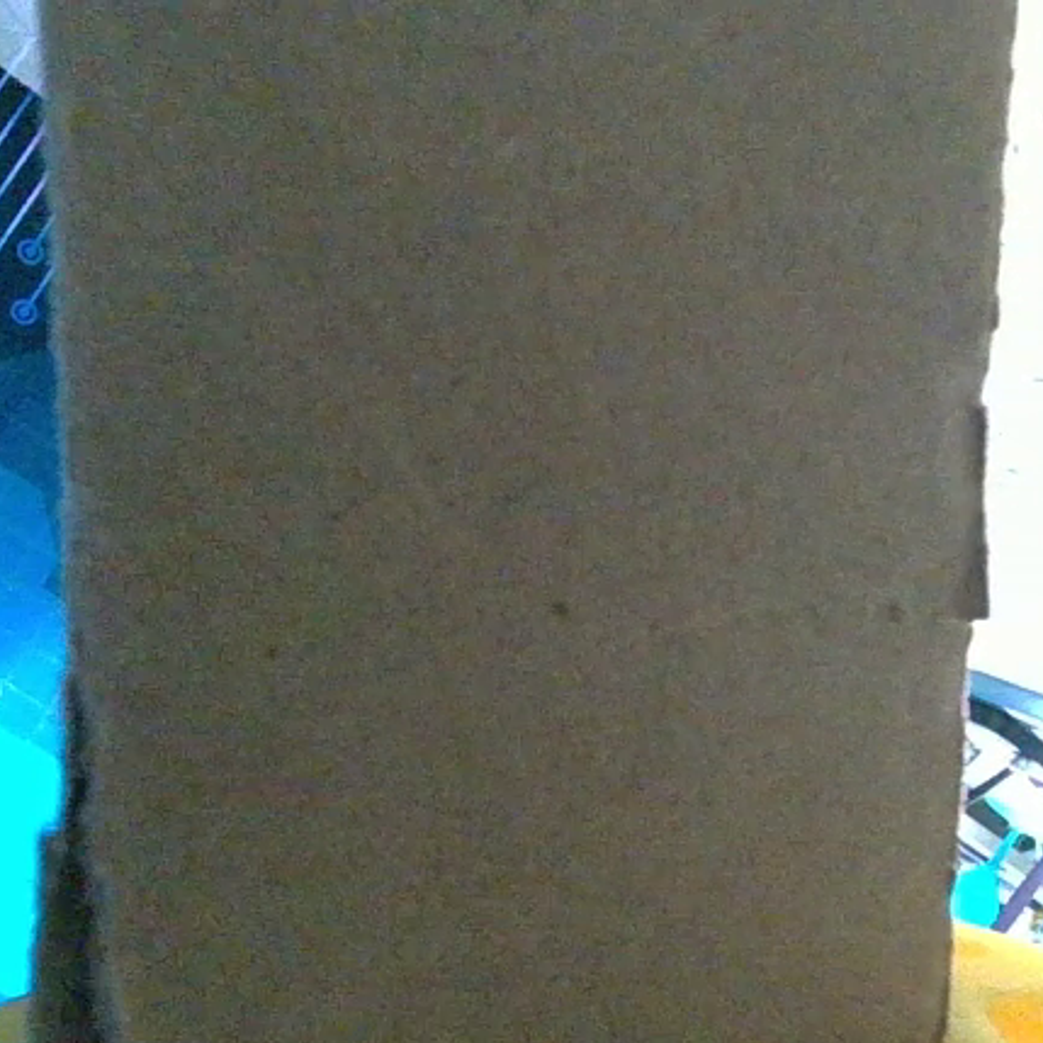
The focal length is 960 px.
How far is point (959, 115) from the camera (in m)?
0.055
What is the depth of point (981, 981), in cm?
7.2
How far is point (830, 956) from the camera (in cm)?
6.0
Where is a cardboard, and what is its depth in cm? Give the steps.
Position in the image: (526, 351)
Endpoints: (68, 577), (980, 586)
Span in the image = √((980 - 68)² + (586 - 577)²) = 912 px
Actual span ≈ 5.3 cm
Depth = focal length · actual span / span in the image = 960 · 5.3 / 912 = 5.6 cm
